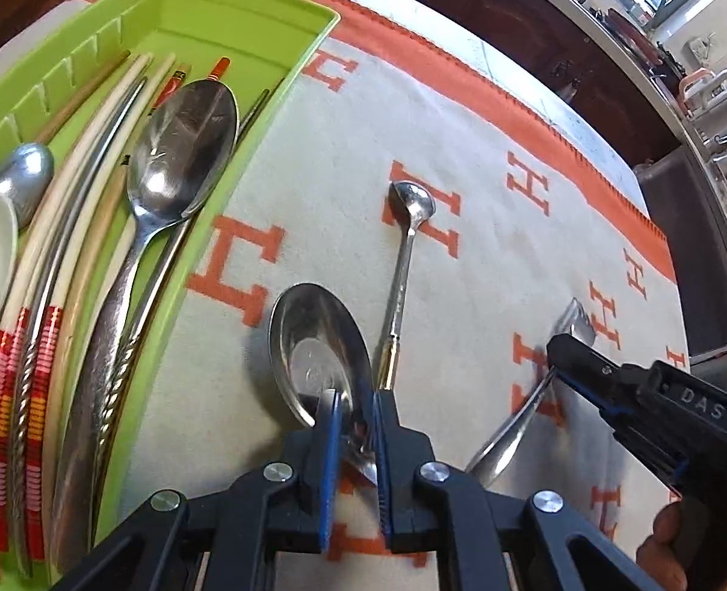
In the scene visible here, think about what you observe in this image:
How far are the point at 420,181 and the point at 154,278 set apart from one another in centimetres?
14.5

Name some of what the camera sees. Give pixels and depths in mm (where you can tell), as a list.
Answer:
- smaller metal spoon (23,180)
- fork (525,409): 177 mm
- large steel spoon (182,150): 131 mm

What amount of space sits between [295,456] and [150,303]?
0.080 metres

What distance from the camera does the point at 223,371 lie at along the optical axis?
12.6 cm

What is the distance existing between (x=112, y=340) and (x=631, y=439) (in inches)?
9.64

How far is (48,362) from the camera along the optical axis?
96 mm

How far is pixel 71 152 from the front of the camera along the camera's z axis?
4.76 inches

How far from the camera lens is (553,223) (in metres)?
0.252

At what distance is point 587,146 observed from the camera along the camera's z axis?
40.1 centimetres

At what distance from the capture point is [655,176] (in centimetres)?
76.5

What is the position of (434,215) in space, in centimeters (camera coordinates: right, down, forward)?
(3.8, -4.3, 19.6)

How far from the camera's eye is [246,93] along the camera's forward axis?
0.564 feet

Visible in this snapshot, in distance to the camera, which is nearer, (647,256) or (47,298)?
(47,298)

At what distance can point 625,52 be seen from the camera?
2.087ft

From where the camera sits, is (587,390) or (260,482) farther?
(587,390)

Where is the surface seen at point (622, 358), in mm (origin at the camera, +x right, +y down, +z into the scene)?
(214, 51, 252)

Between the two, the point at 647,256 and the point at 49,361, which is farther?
the point at 647,256

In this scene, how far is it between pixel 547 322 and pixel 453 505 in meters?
0.174
